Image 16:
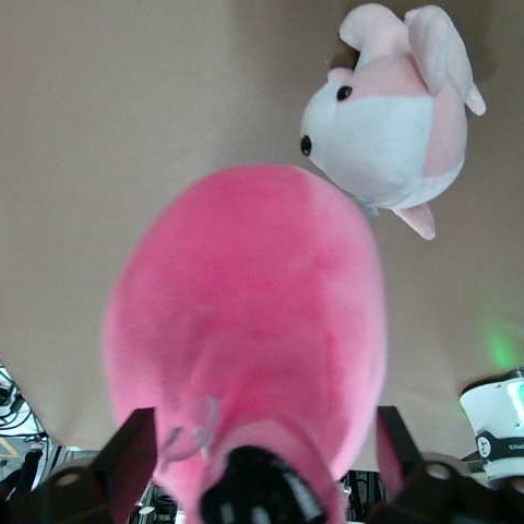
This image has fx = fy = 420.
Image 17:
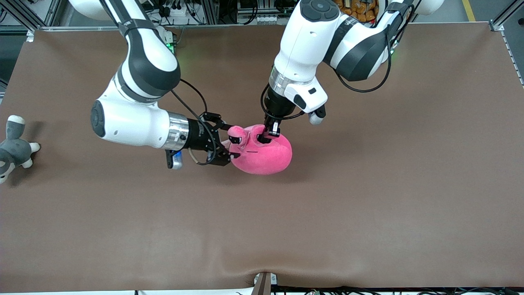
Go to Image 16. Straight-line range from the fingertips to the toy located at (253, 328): 4 centimetres.
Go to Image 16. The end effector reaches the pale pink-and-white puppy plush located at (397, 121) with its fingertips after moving 7 centimetres right, 13 centimetres up and 10 centimetres forward.
